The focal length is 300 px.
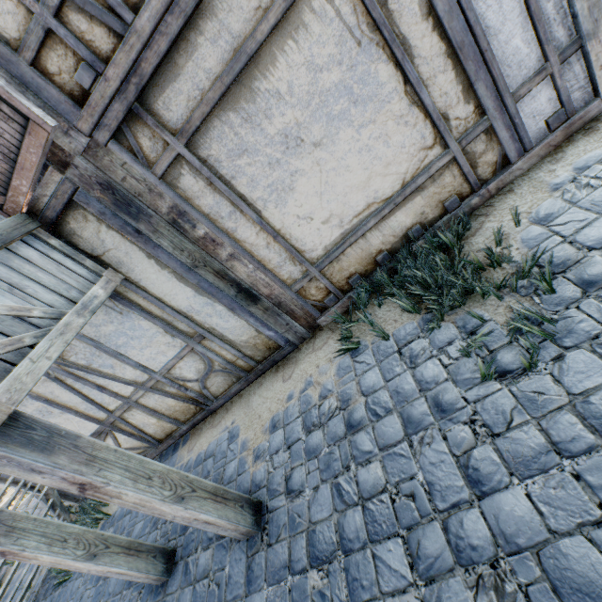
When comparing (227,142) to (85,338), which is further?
(85,338)

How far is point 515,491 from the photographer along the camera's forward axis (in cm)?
162

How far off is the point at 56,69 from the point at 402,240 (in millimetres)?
3320

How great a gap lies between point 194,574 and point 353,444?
210cm

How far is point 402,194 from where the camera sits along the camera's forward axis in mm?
2988

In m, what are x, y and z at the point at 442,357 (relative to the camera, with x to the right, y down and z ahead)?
(1.13, 0.45, 2.39)

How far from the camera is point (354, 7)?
2227 millimetres

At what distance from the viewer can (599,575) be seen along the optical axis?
1273mm

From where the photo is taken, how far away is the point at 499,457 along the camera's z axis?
1.75 m

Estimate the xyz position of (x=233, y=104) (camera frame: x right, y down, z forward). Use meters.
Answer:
(-0.56, -1.63, 2.50)

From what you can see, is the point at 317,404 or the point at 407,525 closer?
the point at 407,525

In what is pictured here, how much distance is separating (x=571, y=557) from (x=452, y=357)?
3.96 feet

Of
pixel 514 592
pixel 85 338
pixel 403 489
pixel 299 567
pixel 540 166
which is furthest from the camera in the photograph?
pixel 85 338

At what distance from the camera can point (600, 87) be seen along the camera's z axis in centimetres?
258

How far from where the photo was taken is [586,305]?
190 cm

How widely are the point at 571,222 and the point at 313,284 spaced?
2311 mm

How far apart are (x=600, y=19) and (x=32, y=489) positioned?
9.49 m

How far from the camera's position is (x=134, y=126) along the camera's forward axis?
2.53 meters

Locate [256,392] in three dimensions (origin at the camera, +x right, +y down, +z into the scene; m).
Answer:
(-0.60, 1.23, 4.05)

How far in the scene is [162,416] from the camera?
4.51 metres

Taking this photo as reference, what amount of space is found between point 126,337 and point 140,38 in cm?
296

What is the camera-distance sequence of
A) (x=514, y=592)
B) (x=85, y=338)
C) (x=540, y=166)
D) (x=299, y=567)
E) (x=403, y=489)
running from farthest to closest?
(x=85, y=338)
(x=540, y=166)
(x=299, y=567)
(x=403, y=489)
(x=514, y=592)
